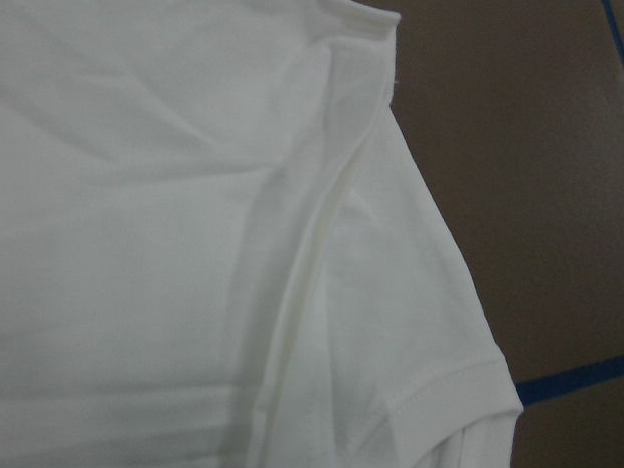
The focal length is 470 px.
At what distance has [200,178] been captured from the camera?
0.556 ft

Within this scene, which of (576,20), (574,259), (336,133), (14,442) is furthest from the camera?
(576,20)

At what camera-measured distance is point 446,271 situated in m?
0.21

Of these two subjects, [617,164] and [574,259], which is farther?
[617,164]

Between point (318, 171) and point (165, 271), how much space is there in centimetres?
7.5

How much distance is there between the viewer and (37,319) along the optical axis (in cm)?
13.4

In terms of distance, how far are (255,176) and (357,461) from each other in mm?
111

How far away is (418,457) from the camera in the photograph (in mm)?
176

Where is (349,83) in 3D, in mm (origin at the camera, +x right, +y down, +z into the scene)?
(17, -70, 214)

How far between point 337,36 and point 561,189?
6.00 inches

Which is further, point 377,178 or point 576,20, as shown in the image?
point 576,20

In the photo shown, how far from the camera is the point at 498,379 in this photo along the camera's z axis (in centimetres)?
20.3

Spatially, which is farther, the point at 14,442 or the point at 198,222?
the point at 198,222

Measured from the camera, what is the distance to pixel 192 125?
174 millimetres

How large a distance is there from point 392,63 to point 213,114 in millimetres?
100

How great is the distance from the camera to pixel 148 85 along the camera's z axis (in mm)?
170

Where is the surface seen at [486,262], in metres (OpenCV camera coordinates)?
(0.083, 0.013, 0.221)

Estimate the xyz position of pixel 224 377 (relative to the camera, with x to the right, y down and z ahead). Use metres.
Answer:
(-0.029, 0.047, 0.154)

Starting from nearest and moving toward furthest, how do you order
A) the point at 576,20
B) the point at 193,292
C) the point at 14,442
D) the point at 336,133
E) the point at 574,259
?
the point at 14,442 < the point at 193,292 < the point at 336,133 < the point at 574,259 < the point at 576,20

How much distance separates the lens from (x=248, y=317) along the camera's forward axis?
0.533 ft

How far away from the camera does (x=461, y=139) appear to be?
0.781 feet

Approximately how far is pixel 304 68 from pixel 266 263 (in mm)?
91

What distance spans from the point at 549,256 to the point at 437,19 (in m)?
0.14
